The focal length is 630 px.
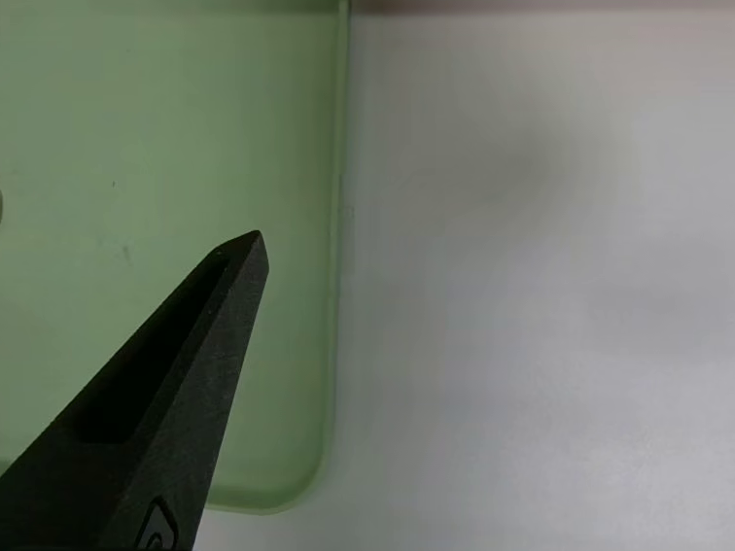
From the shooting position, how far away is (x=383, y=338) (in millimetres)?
288

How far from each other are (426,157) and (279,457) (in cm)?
15.4

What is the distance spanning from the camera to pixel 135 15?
31.5 cm

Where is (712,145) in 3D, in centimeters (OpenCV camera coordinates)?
(14.5, -5.5, 24.8)

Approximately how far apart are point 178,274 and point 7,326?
96 mm

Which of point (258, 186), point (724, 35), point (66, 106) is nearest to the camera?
point (724, 35)

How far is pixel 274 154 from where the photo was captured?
0.979 feet

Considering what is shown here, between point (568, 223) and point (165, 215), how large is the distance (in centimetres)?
18.7

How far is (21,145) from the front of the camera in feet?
1.090

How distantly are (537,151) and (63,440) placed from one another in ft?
0.762

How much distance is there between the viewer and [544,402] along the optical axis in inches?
10.59

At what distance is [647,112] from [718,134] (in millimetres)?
31

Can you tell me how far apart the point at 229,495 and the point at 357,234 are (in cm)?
13.8

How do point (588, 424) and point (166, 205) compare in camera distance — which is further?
point (166, 205)

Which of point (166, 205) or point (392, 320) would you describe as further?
point (166, 205)

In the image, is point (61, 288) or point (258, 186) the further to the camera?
point (61, 288)

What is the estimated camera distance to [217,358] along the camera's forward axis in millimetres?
97

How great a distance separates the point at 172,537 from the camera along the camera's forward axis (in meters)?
0.082

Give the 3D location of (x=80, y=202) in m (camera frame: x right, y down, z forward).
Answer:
(-0.137, -0.035, 0.325)

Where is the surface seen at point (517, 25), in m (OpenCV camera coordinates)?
(0.066, -0.109, 0.270)

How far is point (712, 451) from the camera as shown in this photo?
9.85 inches

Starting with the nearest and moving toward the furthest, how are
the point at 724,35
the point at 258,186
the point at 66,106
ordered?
the point at 724,35, the point at 258,186, the point at 66,106

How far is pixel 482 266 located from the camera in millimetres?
275
